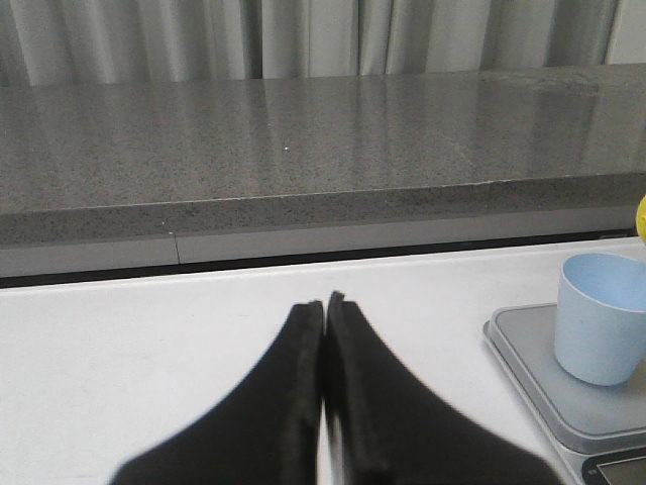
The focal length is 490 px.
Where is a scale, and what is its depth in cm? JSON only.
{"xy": [593, 424], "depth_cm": 35.5}
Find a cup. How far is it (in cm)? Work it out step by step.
Position in the image: (600, 337)
Edges: (600, 254), (600, 384)
Span in the image = 384 - 254 = 130 px
True span ≈ 9.9 cm
Distance = focal length * true span / span in the image = 490 * 9.9 / 130 = 37.3 cm
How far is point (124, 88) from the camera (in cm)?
102.7
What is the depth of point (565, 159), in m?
0.648
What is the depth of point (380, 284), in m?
0.570
